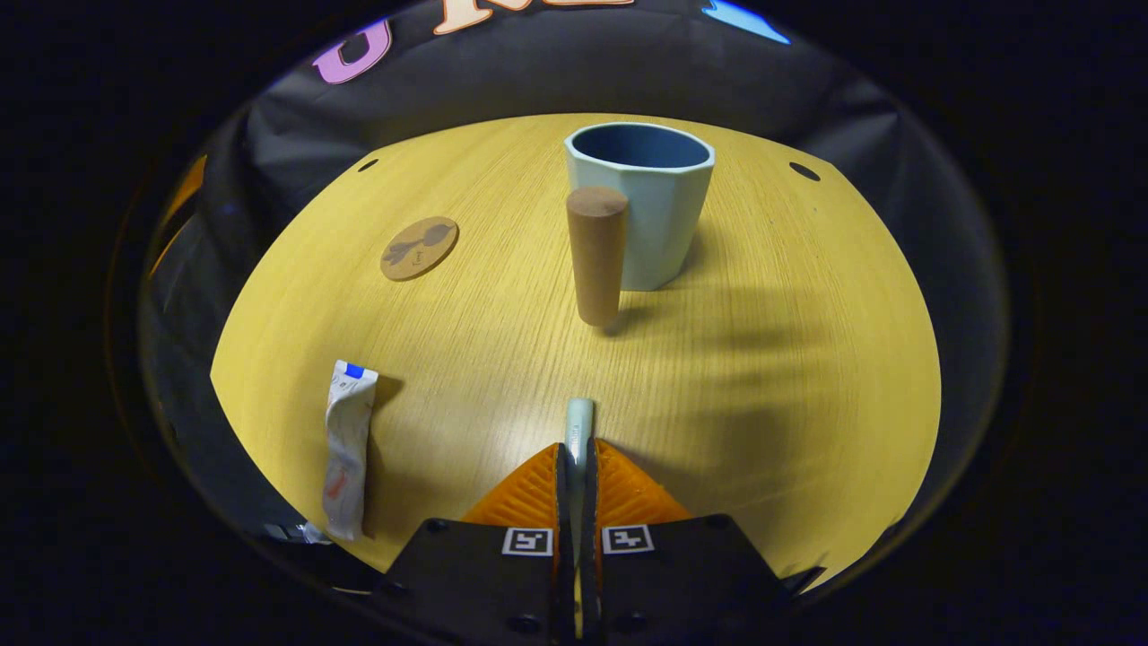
Q1. Do you know how wide the wooden handle is in millimetres? No need to be exact.
A1. I'd say 21 millimeters.

Q2. Which is the more distant of the white toothpaste tube and the wooden handle?
A2. I'd go with the white toothpaste tube.

Q3. Estimate how far from the lens the cup is. (in millimetres) No need to be exact.
A3. The depth is 156 millimeters.

